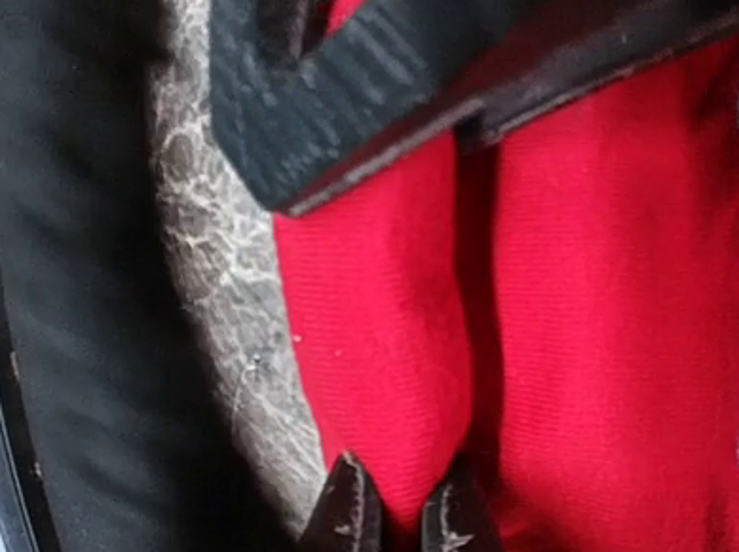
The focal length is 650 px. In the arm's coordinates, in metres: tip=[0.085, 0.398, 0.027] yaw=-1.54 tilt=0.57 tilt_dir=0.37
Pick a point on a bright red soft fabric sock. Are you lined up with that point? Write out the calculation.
Bright red soft fabric sock: at (707, 317)
Going straight down, the gripper lands at: (403, 489)
Error right in the image ≈ 0.040 m
Error up in the image ≈ 0.022 m
Image right, in the arm's axes = (cos(yaw), sin(yaw)) = (cos(-1.54), sin(-1.54)) = (0.031, -1.000)
Image up, in the arm's axes = (-sin(yaw), cos(yaw)) = (1.000, 0.031)
Move = error right × image right + error up × image up = 0.040 × (0.031, -1.000) + 0.022 × (1.000, 0.031) = (0.023, -0.039) m
Goal = tip + move = (0.085, 0.398) + (0.023, -0.039) = (0.108, 0.359) m
Distance to move = √(0.023² + (-0.039)²) = 0.045 m
Lined up (within 0.02 m)? 0.045 ≥ 0.02, so no
